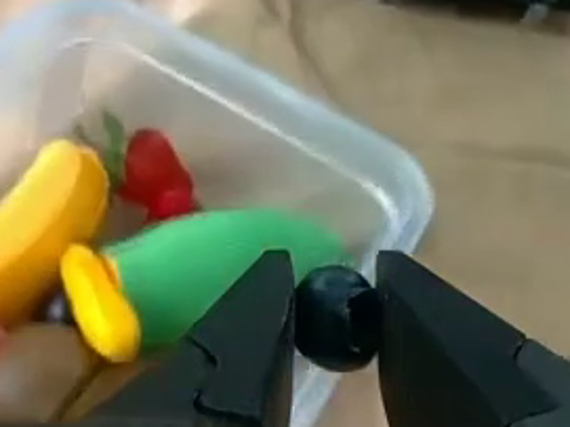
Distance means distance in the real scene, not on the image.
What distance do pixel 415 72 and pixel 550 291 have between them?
0.472 feet

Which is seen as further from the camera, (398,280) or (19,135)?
(19,135)

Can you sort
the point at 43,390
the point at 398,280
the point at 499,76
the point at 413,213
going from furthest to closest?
1. the point at 499,76
2. the point at 413,213
3. the point at 43,390
4. the point at 398,280

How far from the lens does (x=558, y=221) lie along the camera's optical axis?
0.33 metres

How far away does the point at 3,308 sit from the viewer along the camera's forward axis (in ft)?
0.75

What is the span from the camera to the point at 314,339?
4.00 inches

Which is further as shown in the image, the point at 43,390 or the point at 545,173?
the point at 545,173

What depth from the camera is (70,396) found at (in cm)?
19.9

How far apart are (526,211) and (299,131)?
140 mm

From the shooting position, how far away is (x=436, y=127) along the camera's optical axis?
35.7 centimetres

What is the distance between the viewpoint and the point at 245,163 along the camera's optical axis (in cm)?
27.2

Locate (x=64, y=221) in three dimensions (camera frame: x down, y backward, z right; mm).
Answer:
(3, -242, -79)

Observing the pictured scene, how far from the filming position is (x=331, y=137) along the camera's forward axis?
24.6 centimetres

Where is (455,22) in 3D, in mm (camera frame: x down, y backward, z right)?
(-119, -415, 105)

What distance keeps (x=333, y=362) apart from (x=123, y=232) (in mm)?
182

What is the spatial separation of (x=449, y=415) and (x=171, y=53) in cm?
22.0

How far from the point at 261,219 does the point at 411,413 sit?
165 millimetres

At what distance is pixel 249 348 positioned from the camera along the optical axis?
0.07 meters

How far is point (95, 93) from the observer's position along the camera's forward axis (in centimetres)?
29.9

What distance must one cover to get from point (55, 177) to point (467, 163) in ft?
0.66

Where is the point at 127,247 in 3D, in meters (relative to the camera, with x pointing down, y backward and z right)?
(0.011, -0.234, -0.054)

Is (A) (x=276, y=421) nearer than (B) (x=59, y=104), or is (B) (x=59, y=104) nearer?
(A) (x=276, y=421)

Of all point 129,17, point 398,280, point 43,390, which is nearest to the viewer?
point 398,280
